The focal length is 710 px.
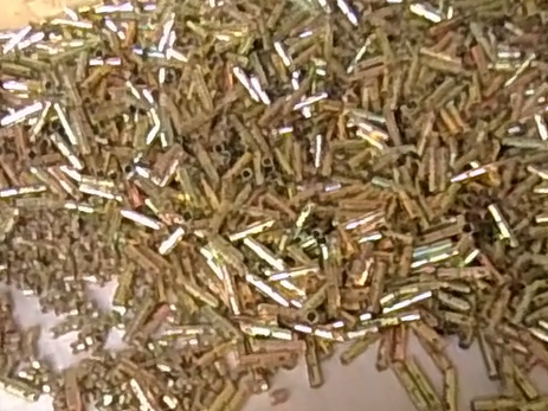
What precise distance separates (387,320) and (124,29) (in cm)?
38.4

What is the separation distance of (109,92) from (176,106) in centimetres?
6.5

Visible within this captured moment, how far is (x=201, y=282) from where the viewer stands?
56.1 cm

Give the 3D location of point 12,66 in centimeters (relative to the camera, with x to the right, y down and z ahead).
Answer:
(-25.5, -13.5, 67.2)

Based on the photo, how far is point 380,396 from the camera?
51.6cm

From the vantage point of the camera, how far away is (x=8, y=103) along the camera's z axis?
63.6 centimetres

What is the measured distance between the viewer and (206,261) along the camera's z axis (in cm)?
56.3

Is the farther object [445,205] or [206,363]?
[445,205]

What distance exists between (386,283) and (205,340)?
0.15 metres

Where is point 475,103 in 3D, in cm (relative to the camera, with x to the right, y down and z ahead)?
(18.2, -9.3, 66.2)

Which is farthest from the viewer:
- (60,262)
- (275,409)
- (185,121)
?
(185,121)

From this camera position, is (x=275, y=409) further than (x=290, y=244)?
No

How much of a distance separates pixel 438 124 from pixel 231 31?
0.22 metres

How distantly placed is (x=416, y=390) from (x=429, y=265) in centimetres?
9.7

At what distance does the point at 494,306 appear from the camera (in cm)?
55.9

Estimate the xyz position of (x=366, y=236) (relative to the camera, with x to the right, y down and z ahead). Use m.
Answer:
(0.072, 0.024, 0.574)

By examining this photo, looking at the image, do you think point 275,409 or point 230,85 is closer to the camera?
point 275,409

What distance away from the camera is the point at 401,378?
525mm

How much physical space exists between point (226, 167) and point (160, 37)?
17.0cm

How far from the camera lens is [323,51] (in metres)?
0.69

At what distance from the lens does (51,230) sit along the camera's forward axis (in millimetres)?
587

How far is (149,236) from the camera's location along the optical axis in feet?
1.92

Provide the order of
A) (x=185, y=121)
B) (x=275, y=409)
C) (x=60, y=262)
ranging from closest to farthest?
(x=275, y=409) → (x=60, y=262) → (x=185, y=121)
